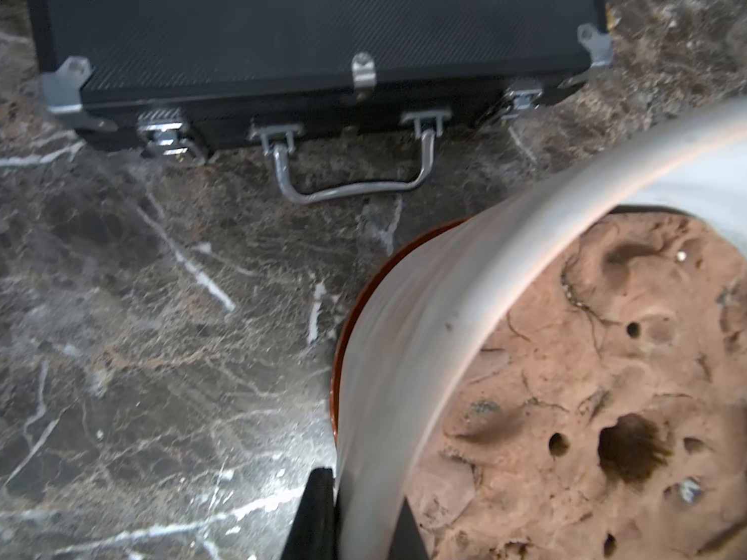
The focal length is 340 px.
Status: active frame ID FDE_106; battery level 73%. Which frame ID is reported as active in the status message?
FDE_106

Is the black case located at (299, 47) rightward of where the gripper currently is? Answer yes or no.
no

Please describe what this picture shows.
The picture shows, from above, a white pot of brown, pitted soil-like material with its rim at the gripper, beside a closed black case on a dark marbled surface with white veins.

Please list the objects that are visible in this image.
A black case with metal fittings, a white round-rimmed container holding a brown earthy material, and dark gripper fingers are visible on a marbled surface.

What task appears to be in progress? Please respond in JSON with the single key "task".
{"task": "gripping or handling the rim of a white pot"}

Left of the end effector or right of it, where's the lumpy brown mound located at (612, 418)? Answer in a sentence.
The answer is right.

